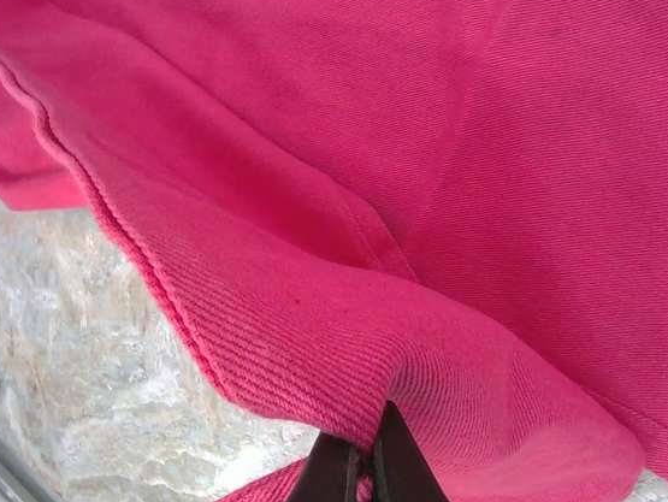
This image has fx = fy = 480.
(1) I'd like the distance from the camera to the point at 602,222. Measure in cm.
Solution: 20.4
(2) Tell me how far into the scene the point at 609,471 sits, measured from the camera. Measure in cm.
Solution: 18.4
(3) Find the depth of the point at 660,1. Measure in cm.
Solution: 18.7
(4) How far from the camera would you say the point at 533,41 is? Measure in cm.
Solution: 21.2
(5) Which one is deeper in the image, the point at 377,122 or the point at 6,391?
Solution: point at 6,391
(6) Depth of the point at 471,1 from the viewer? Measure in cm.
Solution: 22.4
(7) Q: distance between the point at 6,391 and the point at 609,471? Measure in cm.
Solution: 51.8
